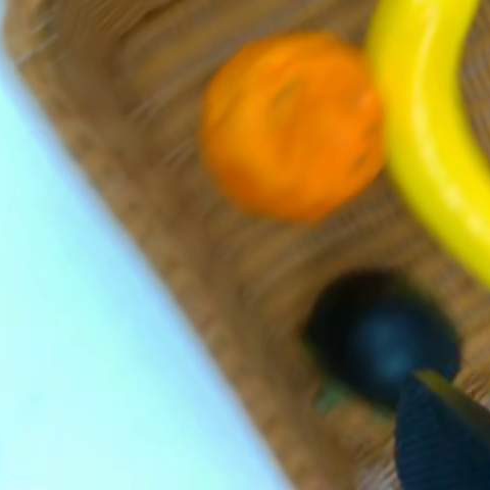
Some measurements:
By how much, and which way, is the tan basket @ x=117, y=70 off to the side of the gripper?
(A) right: 3.0 centimetres (B) left: 3.0 centimetres
(B) left: 3.0 centimetres
in the cam frame, jaws up or down toward the tan basket
(A) up (B) down
(A) up
Along the approach axis only, how far from the fingertips to the tan basket?
(A) 31.8 centimetres (B) 5.9 centimetres (C) 18.2 centimetres (D) 10.4 centimetres
(C) 18.2 centimetres
